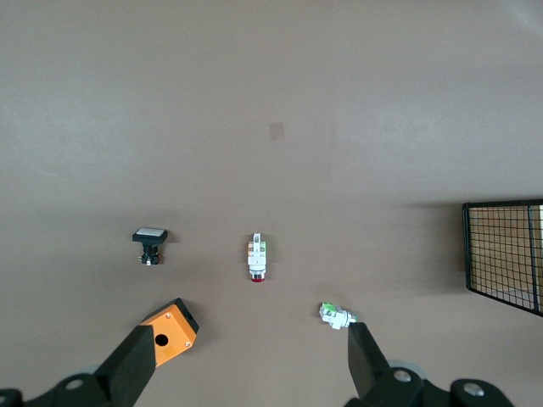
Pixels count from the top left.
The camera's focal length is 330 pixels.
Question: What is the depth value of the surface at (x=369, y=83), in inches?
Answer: The surface at (x=369, y=83) sits about 22.1 in away.

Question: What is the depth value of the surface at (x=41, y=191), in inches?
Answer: The surface at (x=41, y=191) sits about 22.2 in away.

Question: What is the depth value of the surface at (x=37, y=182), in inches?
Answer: The surface at (x=37, y=182) sits about 22.1 in away.

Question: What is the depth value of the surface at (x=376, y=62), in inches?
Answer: The surface at (x=376, y=62) sits about 21.9 in away.

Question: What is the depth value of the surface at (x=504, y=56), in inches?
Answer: The surface at (x=504, y=56) sits about 22.2 in away.

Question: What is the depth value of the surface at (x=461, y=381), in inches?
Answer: The surface at (x=461, y=381) sits about 3.9 in away.

